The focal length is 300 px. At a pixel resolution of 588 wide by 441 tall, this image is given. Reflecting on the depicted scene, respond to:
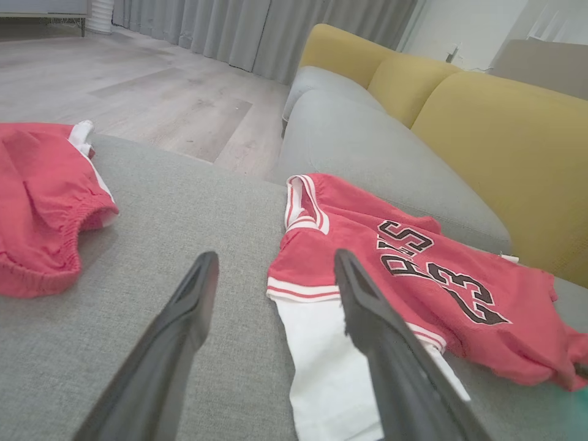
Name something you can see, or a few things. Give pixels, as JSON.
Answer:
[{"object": "jersey", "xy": [433, 276]}]

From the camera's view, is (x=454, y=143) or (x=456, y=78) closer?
(x=454, y=143)

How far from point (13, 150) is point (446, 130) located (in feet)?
4.636

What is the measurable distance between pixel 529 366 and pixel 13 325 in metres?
0.357

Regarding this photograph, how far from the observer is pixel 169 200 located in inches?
12.28

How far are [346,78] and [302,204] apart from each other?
8.405 feet

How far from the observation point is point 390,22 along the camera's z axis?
3298 mm

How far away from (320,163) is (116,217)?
20.24 inches

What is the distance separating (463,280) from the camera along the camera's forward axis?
35.6cm

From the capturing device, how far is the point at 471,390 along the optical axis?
23.5 centimetres

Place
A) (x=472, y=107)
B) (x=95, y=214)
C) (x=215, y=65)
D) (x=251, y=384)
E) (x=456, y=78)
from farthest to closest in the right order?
(x=215, y=65) → (x=456, y=78) → (x=472, y=107) → (x=95, y=214) → (x=251, y=384)

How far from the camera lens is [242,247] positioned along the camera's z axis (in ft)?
0.931

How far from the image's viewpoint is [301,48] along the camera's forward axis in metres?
3.414

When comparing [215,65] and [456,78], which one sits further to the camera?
[215,65]

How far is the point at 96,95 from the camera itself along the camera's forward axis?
1.451m

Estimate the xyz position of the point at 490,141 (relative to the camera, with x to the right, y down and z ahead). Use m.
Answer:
(0.647, -0.259, 1.022)

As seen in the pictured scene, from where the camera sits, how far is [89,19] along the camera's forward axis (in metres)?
2.509

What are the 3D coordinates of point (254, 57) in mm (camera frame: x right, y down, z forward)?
(-453, -1859, 3453)
